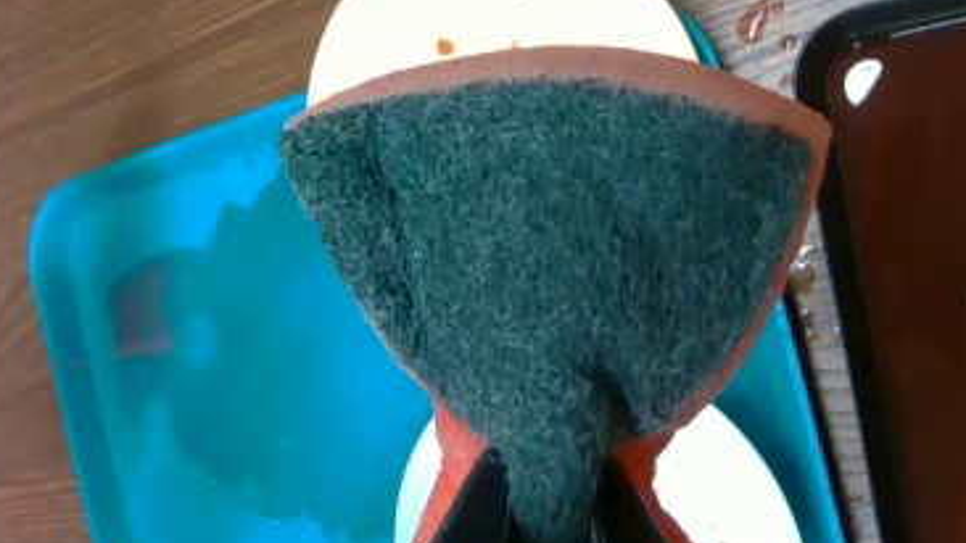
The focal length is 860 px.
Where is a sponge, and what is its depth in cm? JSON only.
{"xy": [558, 191], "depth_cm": 8.3}
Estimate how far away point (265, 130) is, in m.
0.441
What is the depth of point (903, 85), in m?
0.329
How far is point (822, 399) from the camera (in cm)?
34.7
